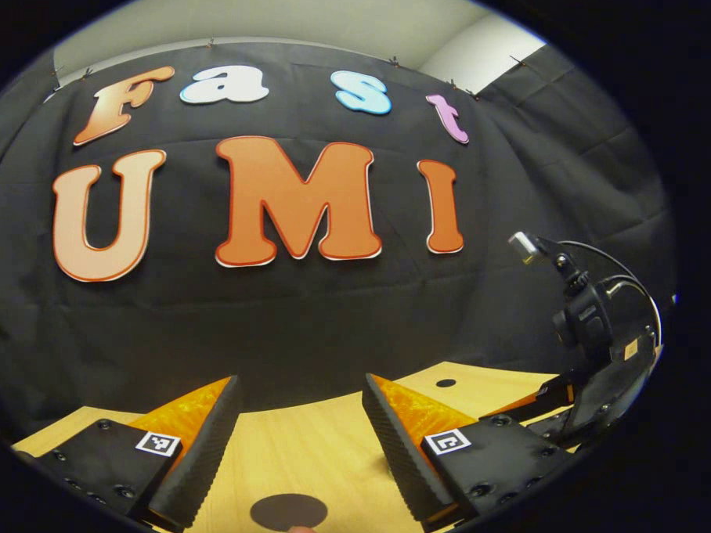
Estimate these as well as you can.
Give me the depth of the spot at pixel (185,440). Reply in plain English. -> Seen from the camera, the spot at pixel (185,440) lies at a depth of 5 cm.
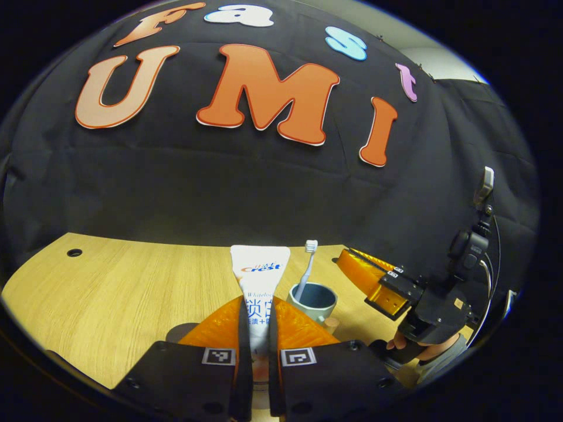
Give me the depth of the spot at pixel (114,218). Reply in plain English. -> Seen from the camera, the spot at pixel (114,218) lies at a depth of 40 cm.
